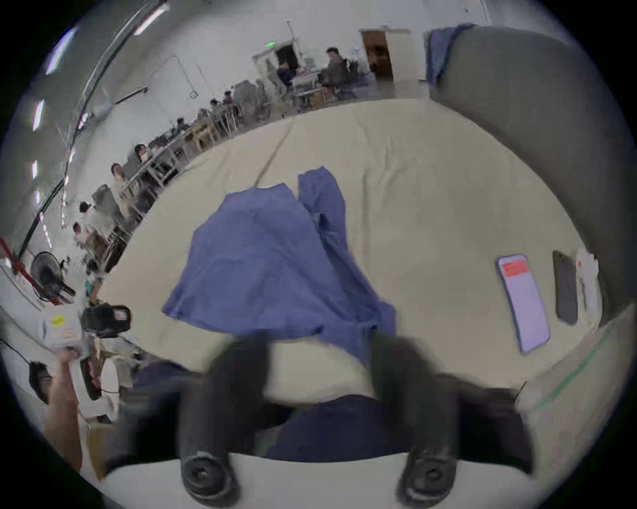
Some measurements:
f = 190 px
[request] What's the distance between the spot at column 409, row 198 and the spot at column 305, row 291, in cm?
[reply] Somewhere around 28.6 cm.
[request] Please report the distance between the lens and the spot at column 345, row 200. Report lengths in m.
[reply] The depth is 0.405 m.
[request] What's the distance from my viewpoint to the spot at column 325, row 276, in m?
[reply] It's roughly 0.305 m from the lens.
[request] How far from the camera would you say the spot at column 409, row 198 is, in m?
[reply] Estimated at 0.362 m.
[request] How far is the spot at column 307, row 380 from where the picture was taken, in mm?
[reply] It's 225 mm away.
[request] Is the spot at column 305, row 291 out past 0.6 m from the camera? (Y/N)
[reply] N.
